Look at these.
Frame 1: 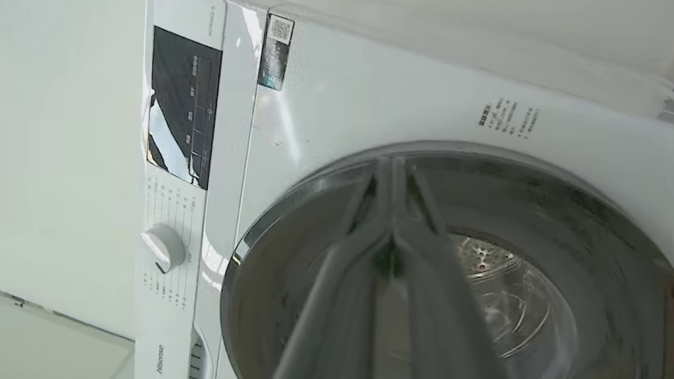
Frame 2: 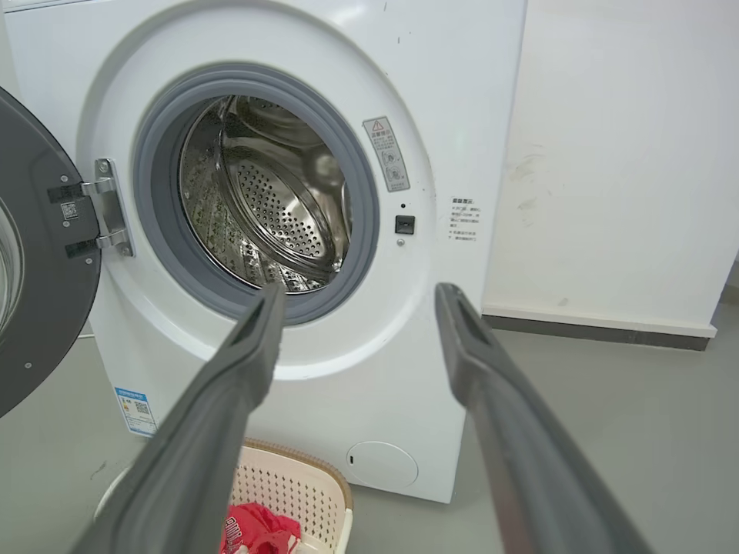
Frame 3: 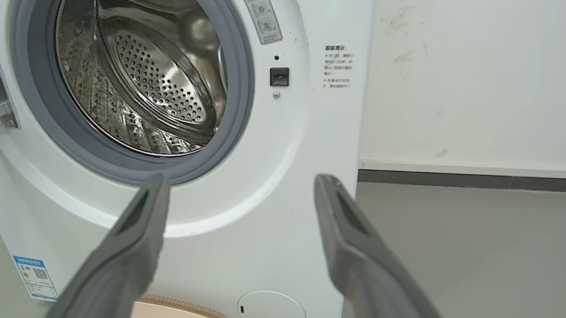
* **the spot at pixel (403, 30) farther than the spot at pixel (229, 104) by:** 0.483 m.
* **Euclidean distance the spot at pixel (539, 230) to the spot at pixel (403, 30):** 0.577 m.
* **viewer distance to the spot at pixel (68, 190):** 0.560 m.
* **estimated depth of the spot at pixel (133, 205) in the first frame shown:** 1.273 m.
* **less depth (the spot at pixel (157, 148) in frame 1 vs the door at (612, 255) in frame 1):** The door at (612, 255) in frame 1.
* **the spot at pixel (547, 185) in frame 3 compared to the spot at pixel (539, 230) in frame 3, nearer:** The spot at pixel (539, 230) in frame 3.
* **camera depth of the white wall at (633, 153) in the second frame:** 0.871 m.
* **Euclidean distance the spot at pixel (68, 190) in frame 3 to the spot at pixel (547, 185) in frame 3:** 1.197 m.
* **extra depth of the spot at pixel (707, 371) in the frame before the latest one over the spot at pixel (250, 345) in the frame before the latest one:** 0.863 m.
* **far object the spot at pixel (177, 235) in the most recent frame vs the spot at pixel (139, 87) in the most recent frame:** The spot at pixel (139, 87) in the most recent frame.
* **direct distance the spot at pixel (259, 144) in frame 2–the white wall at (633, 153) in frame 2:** 0.833 m.
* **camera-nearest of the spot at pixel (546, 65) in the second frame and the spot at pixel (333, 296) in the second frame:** The spot at pixel (333, 296) in the second frame.
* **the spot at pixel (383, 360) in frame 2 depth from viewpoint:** 0.513 m.
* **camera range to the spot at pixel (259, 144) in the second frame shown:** 0.828 m.
